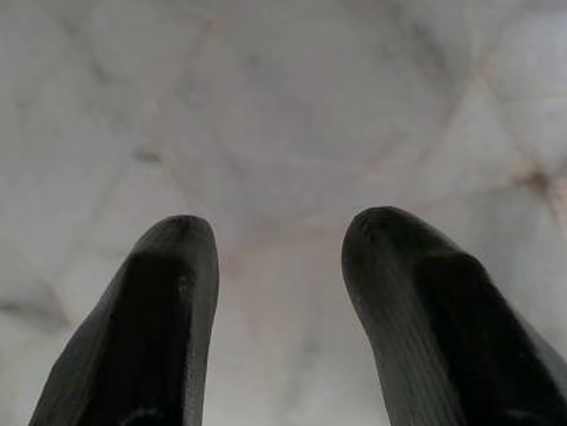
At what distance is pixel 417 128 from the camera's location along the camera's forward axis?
689 mm

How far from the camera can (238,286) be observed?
68.6 centimetres

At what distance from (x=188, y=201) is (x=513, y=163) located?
1.282ft

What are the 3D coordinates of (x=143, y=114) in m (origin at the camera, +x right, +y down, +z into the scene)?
(-0.190, -0.134, 0.749)

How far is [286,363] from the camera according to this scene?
67.0 centimetres

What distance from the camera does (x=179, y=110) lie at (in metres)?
0.740

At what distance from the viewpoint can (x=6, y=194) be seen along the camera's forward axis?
770 mm

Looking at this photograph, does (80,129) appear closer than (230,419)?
No

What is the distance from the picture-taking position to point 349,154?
0.693 m

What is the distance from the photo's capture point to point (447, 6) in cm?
70.9

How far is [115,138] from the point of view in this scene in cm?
75.2

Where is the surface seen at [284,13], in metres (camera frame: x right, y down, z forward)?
(0.001, -0.265, 0.744)

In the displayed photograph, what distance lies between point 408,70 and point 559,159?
0.201 metres

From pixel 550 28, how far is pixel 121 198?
572mm

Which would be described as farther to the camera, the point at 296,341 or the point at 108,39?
the point at 108,39

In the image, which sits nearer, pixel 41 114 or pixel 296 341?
pixel 296 341

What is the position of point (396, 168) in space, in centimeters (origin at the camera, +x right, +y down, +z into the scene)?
(13.4, -5.3, 68.5)

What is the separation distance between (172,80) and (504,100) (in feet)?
1.372

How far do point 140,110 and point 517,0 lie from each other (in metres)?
0.495

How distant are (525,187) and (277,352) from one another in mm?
344

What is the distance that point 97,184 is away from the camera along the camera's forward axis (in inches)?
29.41
